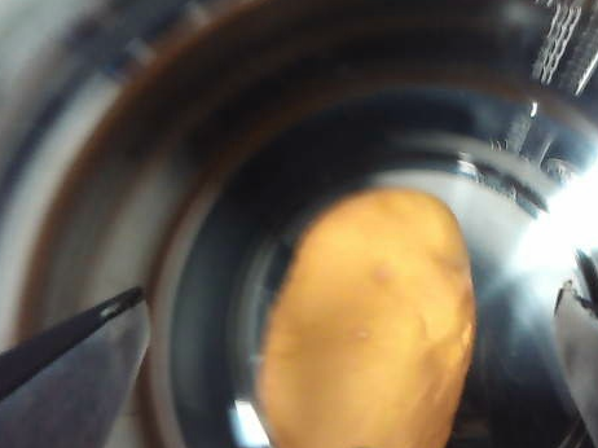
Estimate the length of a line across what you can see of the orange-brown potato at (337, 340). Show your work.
Actual size: about 5.7 cm
Edges: (264, 331), (471, 357)
Size in the image = sqrt((471 - 264)^2 + (357 - 331)^2) = 209 px
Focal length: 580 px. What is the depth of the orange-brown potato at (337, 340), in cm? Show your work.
Distance = focal length * actual size / size in the image = 580 * 5.7 / 209 = 15.8 cm
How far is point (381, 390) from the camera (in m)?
0.144
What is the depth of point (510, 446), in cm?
21.1
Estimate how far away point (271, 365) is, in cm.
15.8
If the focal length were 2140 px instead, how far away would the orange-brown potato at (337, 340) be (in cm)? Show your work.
Distance = focal length * actual size / size in the image = 2140 * 5.7 / 209 = 58.4 cm
